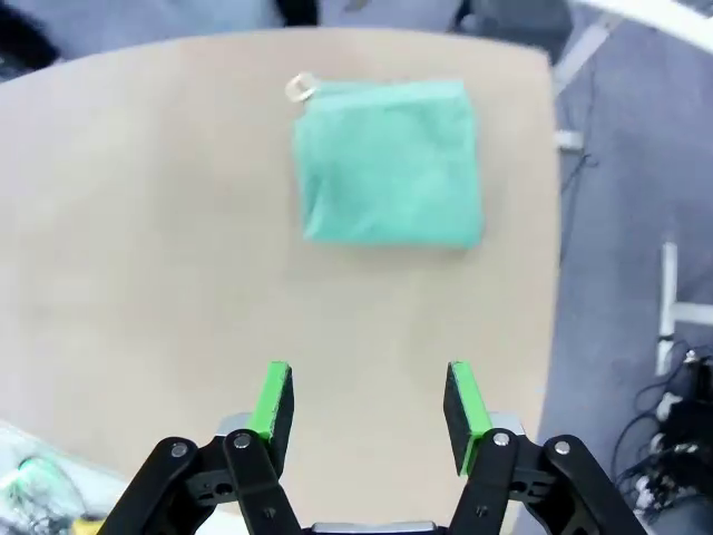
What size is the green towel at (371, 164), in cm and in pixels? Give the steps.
Real size ≈ 18.0 cm
Edges: (298, 165), (476, 164)
Size in the image = √((476 − 298)² + (165 − 164)²) = 178 px
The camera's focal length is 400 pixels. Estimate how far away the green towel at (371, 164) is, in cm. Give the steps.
Distance = focal length × real size ÷ size in the image = 400 × 18.0 ÷ 178 = 40.4 cm
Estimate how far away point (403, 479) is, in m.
0.40
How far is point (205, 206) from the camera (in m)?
0.42
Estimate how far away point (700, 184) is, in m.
1.23
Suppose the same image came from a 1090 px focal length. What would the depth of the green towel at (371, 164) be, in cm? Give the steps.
Distance = focal length × real size ÷ size in the image = 1090 × 18.0 ÷ 178 = 110.2 cm
